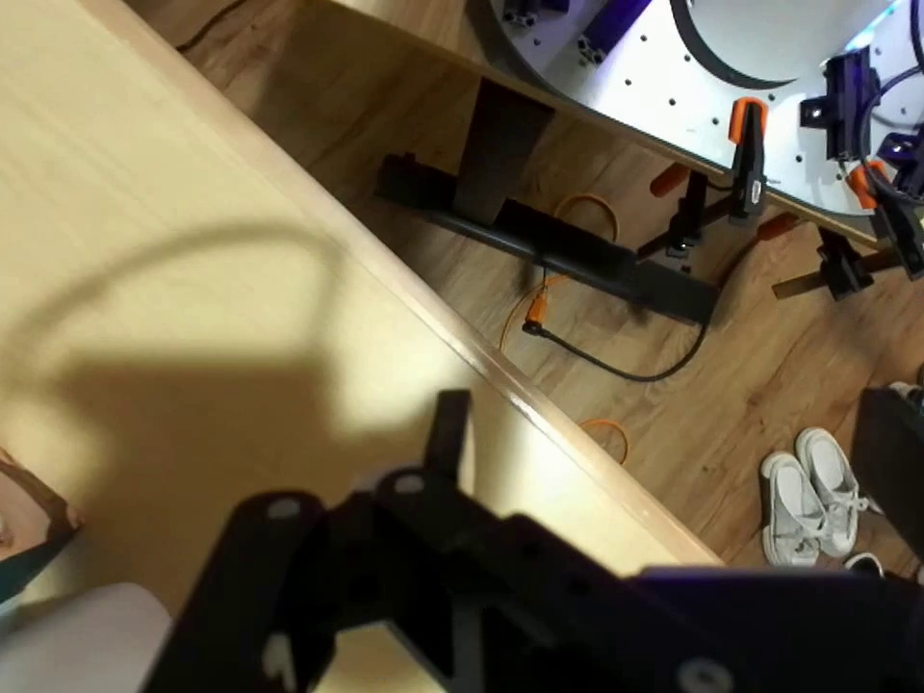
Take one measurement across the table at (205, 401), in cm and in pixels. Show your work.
True size ≈ 35.6 cm
Edges: (22, 599), (366, 229)
Size in pixels = √((366 − 22)² + (599 − 229)²) = 505 px
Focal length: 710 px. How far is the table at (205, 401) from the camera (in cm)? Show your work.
Distance = focal length × true size ÷ size in pixels = 710 × 35.6 ÷ 505 = 50.1 cm
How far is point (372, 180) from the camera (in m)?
1.286
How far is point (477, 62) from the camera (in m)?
0.558
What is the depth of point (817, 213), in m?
0.604
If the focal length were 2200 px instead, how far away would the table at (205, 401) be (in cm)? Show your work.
Distance = focal length × true size ÷ size in pixels = 2200 × 35.6 ÷ 505 = 155.1 cm
